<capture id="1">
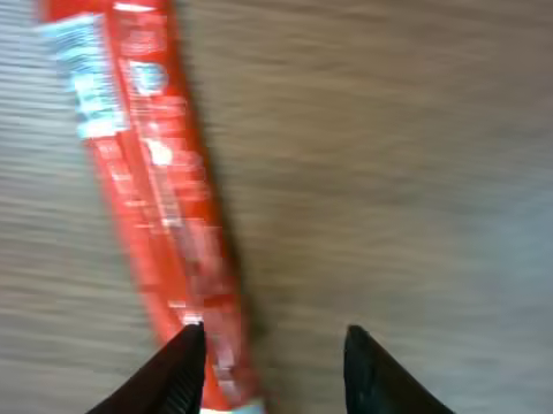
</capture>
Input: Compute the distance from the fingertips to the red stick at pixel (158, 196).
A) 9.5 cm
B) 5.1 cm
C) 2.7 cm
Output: B
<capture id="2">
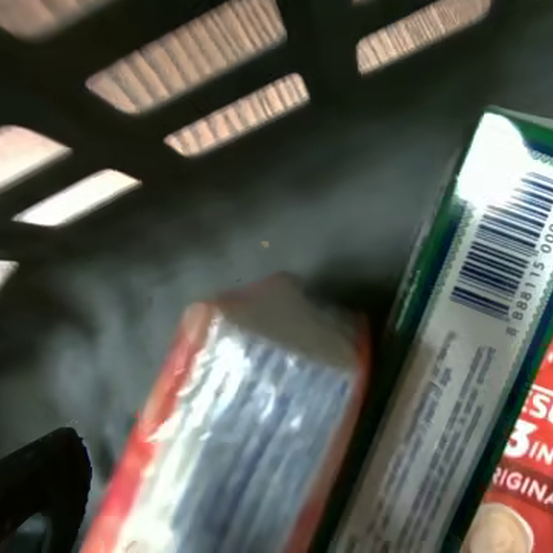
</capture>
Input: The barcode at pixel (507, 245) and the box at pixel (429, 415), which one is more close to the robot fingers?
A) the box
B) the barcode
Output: A
